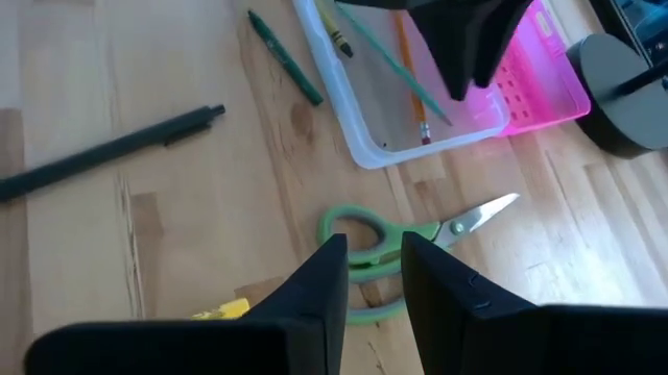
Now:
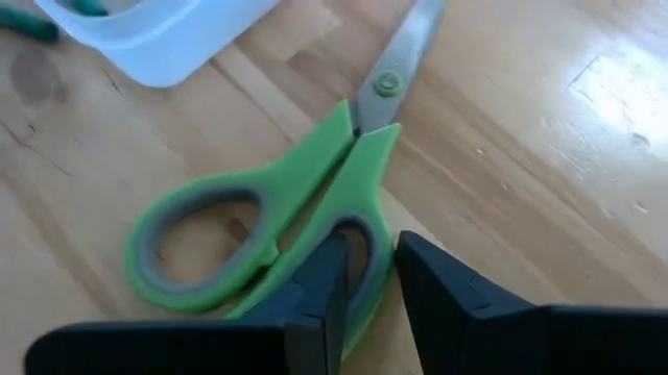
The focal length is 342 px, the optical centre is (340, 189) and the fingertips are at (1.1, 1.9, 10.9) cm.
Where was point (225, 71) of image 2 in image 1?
[387, 172]
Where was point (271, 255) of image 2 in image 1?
[375, 262]
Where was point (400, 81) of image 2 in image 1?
[463, 231]
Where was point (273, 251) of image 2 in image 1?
[377, 261]
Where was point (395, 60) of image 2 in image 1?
[466, 221]
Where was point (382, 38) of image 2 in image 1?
[463, 205]
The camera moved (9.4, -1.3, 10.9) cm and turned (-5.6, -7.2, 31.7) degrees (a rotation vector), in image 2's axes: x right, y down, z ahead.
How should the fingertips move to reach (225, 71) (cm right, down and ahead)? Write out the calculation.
Match in image 1: (387, 172)
Lens distortion: small
Without the rotation = (387, 172) rotated by (5.6, 7.2, -31.7) degrees = (405, 104)
Parallax in x = 405 - 225 = 180 px
Pixels from centre = 405 - 340 = 65 px
Depth = (focal length * move right - pixels from centre * move ahead) / parallax = (342 * 9.4 - 65 * 10.9) / 180 = (3214.8 - 708.5) / 180 = 2506.3 / 180 = 13.9 cm
Right of the camera = (x - centre x) * depth / focal length = (225 - 340) * 13.9 / 342 = -4.7 cm
Down from the camera = (y - centre y) * depth / focal length = (71 - 189) * 13.9 / 342 = -4.8 cm
Offset = (right, down, depth) - fingertips = (-4.7, -4.8, 13.9) - (1.1, 1.9, 10.9) = (-5.8, -6.7, 3.0) cm
Between the fingers? no
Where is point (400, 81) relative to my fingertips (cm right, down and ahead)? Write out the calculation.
Match in image 1: (463, 231)
Lens distortion: small
Without the rotation = (463, 231) rotated by (5.6, 7.2, -31.7) degrees = (507, 113)
Parallax in x = 507 - 400 = 107 px
Pixels from centre = 507 - 340 = 167 px
Depth = (focal length * move right - pixels from centre * move ahead) / parallax = (342 * 9.4 - 167 * 10.9) / 107 = (3214.8 - 1820.3) / 107 = 1394.5 / 107 = 13.0 cm
Right of the camera = (x - centre x) * depth / focal length = (400 - 340) * 13.0 / 342 = 2.3 cm
Down from the camera = (y - centre y) * depth / focal length = (81 - 189) * 13.0 / 342 = -4.1 cm
Offset = (right, down, depth) - fingertips = (2.3, -4.1, 13.0) - (1.1, 1.9, 10.9) = (1.2, -6.0, 2.1) cm
Between the fingers? no
